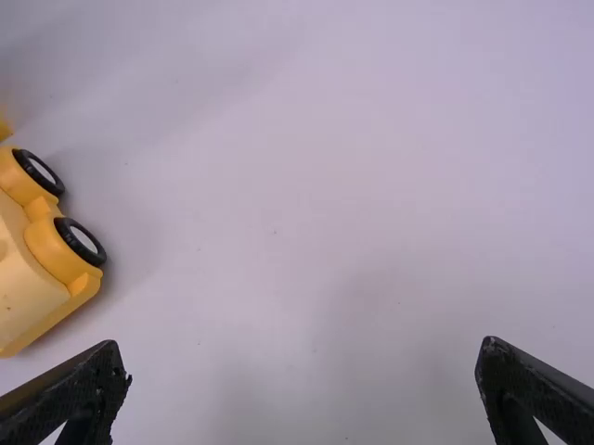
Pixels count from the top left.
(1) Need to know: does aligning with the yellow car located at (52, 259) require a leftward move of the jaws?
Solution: yep
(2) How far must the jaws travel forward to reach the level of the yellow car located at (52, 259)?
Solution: ~53mm
